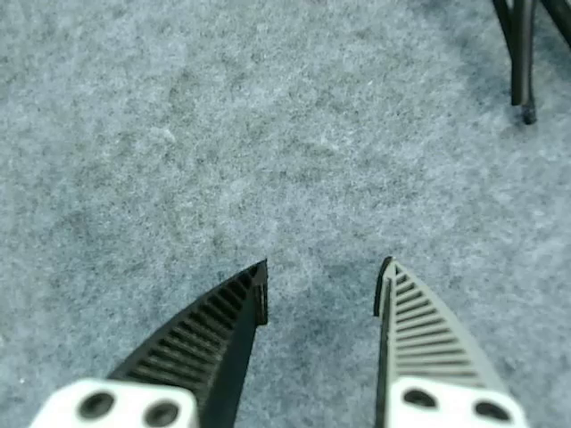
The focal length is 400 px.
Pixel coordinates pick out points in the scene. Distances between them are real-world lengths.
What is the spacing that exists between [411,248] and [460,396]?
0.192 ft

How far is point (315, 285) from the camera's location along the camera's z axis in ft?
0.433

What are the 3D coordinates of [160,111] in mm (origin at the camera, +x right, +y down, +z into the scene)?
(-45, -37, 147)

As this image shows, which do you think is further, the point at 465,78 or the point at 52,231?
the point at 52,231

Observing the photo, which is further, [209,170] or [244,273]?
[209,170]

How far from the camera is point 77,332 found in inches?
5.96

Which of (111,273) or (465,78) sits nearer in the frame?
(465,78)

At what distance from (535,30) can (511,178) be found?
0.149 feet

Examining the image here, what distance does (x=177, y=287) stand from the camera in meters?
0.143

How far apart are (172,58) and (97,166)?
0.049 meters

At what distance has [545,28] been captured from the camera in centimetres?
12.0

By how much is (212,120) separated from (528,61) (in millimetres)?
98

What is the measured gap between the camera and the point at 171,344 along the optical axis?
87 millimetres

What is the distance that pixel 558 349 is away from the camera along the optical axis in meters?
0.116

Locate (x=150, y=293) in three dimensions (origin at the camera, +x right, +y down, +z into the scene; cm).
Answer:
(-4.8, 2.9, 14.6)

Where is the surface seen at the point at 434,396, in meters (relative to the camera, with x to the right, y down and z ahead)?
(0.027, 0.033, 0.072)

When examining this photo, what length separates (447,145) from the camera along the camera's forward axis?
12.5 cm

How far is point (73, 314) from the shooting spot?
0.499 ft

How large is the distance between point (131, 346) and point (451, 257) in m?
0.115

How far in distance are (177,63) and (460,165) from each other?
0.103m

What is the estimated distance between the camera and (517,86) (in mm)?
116
